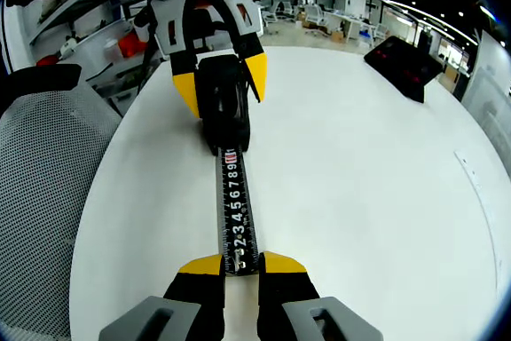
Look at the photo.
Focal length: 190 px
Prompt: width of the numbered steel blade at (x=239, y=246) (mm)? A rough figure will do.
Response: 23 millimeters

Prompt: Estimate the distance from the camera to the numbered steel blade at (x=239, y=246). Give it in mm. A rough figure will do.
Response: 118 millimeters

